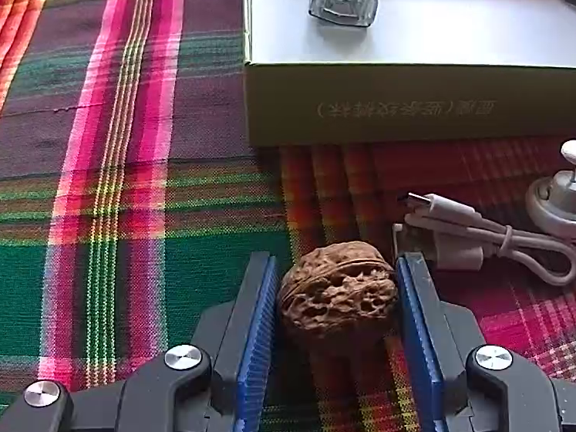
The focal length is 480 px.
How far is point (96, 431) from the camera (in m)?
0.061
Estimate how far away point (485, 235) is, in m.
0.130
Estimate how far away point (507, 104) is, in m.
0.154
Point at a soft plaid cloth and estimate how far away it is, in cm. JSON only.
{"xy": [25, 183], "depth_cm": 13.5}
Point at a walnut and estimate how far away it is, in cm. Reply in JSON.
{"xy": [338, 295], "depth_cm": 10.3}
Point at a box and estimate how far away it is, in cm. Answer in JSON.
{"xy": [471, 48], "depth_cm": 19.8}
